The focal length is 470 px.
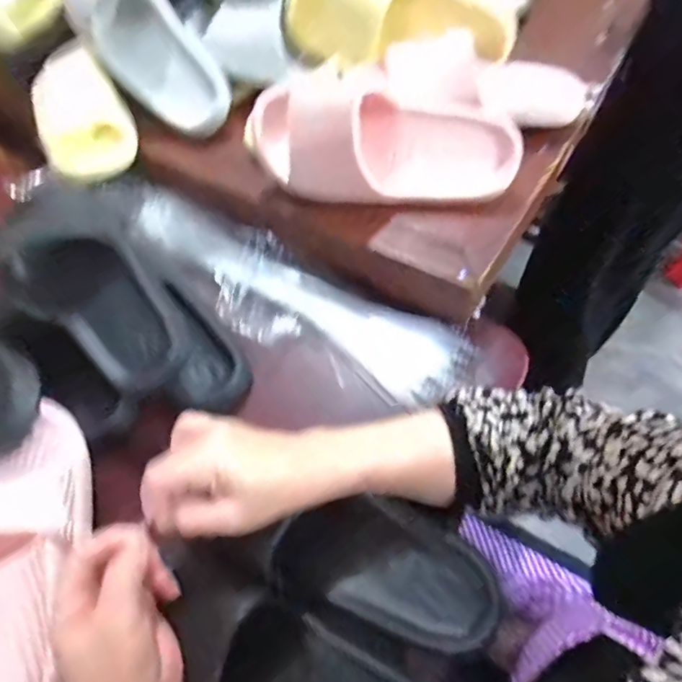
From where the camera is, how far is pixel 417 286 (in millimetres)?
461

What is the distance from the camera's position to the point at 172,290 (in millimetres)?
494

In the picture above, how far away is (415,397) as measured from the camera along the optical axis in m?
0.446

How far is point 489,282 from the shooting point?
17.16 inches

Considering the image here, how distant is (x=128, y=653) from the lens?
10.44 inches

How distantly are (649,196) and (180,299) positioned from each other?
1347 mm

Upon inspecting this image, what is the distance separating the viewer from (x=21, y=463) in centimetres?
40.5

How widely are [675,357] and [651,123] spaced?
0.592 metres

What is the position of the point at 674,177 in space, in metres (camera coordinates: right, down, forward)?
(0.860, -0.421, 1.219)

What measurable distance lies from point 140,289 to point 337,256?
192mm

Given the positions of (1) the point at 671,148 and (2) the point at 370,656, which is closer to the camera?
(2) the point at 370,656

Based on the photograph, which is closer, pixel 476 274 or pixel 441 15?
pixel 476 274

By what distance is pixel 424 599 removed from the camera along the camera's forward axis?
35.3 centimetres

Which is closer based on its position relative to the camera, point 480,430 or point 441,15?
point 480,430

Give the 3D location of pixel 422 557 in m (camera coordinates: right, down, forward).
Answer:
(0.063, 0.168, 0.367)

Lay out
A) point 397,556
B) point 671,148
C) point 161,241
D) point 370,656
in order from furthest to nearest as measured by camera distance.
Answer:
point 671,148 > point 161,241 > point 397,556 > point 370,656

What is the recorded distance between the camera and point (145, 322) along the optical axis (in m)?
0.418

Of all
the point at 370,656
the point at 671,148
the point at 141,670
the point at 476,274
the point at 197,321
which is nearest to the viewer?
the point at 141,670

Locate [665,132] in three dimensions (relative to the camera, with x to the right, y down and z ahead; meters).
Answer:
(0.773, -0.498, 1.127)

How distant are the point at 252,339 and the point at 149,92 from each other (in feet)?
1.070

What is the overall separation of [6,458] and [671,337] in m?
1.446

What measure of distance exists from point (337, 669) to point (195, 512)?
15.2 cm

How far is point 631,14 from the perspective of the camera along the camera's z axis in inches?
28.87
